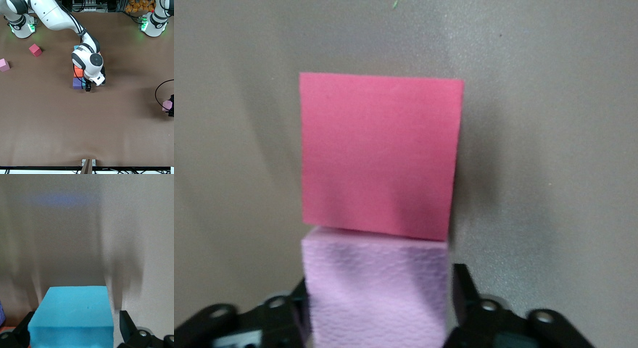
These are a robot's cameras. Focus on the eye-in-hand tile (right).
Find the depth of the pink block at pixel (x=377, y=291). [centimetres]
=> 11.5 centimetres
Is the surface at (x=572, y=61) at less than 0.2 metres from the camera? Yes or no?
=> yes
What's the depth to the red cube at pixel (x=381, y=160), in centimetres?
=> 10.4 centimetres
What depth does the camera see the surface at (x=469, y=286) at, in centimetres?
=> 13.0 centimetres
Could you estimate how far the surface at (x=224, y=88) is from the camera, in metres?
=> 0.169 metres
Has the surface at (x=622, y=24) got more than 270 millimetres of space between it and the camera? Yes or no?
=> no
